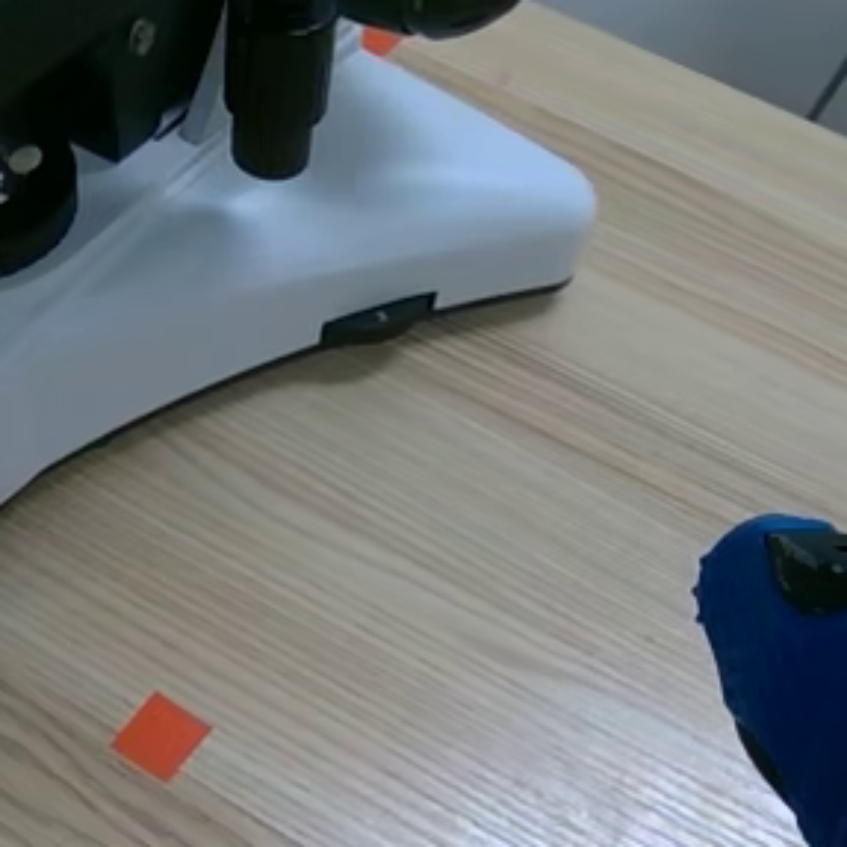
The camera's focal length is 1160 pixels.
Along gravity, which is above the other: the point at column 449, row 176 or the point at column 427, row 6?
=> the point at column 427, row 6
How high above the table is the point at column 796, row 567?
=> approx. 21 cm
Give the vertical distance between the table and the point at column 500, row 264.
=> approx. 3 cm
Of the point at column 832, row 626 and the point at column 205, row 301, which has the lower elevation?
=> the point at column 205, row 301
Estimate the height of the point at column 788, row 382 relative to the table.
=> approx. 0 cm
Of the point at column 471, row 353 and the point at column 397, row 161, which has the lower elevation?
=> the point at column 471, row 353
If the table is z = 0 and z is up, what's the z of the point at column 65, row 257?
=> approx. 7 cm
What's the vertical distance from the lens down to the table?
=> approx. 29 cm
